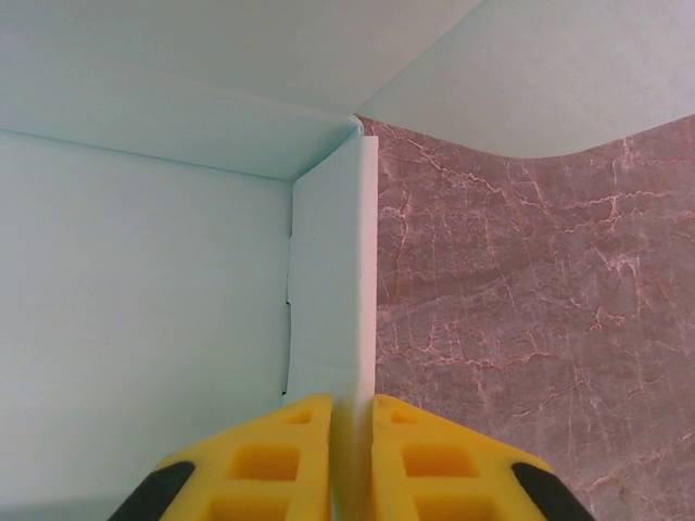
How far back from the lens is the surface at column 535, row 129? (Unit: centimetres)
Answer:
18.4 cm.
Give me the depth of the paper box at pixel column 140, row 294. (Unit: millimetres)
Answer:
107 mm.
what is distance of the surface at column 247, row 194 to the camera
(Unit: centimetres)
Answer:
12.1 cm.
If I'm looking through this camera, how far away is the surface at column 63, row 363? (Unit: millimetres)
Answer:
98 mm.
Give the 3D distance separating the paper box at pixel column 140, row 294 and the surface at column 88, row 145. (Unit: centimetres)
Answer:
3.9 cm.
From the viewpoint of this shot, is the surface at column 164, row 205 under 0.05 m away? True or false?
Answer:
False.
